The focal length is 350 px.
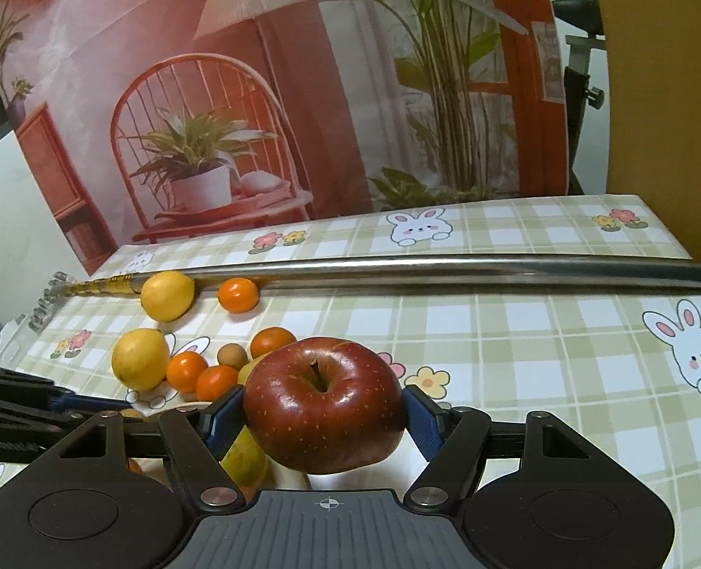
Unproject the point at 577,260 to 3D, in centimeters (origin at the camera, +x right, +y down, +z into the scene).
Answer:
(19.3, -2.4, 26.1)

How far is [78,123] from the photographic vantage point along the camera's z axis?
0.583 metres

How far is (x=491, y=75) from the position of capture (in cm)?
48.8

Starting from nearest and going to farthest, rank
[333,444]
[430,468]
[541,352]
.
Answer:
[430,468], [333,444], [541,352]

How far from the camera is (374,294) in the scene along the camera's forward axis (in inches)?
12.99

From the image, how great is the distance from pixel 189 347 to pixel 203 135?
0.467m

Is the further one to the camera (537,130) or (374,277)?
(537,130)

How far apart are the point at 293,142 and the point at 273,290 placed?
36.3 centimetres

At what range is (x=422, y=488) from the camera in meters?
0.059

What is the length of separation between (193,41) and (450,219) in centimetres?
53.7

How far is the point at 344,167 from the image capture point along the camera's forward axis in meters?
0.638

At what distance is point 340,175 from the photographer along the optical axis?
64.9cm

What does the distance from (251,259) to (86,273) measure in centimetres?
77.4

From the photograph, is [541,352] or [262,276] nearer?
[541,352]

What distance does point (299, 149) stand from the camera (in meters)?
0.624

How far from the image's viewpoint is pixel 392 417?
0.119 m

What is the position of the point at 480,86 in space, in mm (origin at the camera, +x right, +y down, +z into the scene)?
(218, -328, 503)
